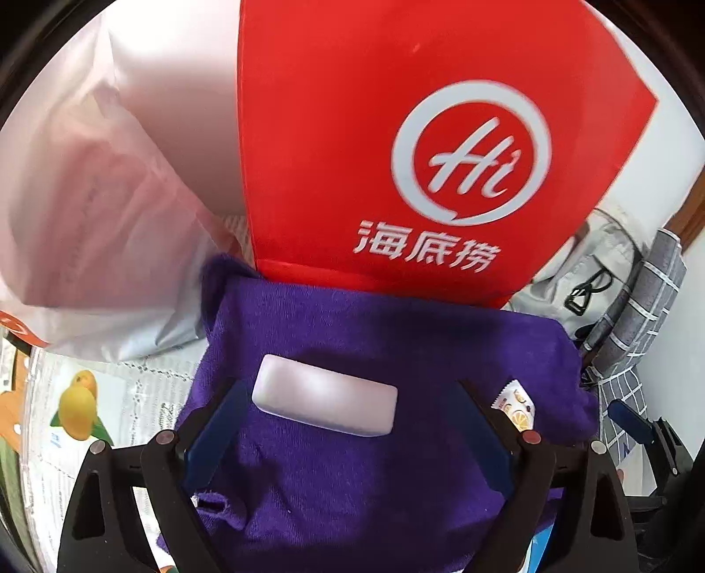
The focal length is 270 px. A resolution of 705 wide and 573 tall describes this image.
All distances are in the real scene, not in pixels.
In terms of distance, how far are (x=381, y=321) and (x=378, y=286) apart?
2.7 cm

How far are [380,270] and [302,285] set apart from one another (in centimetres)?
5.6

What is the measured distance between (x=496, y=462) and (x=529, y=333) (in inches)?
8.43

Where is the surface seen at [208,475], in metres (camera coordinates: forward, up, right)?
(0.065, -0.054, -0.044)

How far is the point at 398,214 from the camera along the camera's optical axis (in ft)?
0.458

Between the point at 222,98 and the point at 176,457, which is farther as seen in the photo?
the point at 222,98

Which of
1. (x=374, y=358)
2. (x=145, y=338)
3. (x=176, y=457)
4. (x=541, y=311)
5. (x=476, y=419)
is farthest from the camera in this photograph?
(x=541, y=311)

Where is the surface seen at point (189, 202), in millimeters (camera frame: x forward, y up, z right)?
(140, 65, -100)

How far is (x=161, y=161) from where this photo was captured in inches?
4.56

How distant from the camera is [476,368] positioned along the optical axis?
220 mm

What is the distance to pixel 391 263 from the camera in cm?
17.6

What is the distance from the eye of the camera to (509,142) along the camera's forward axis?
94 mm

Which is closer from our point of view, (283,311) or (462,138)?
(462,138)

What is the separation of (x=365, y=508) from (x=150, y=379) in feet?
0.616

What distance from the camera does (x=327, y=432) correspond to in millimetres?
176

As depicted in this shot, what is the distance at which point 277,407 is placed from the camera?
138 millimetres

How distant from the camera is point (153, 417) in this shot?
0.153 metres
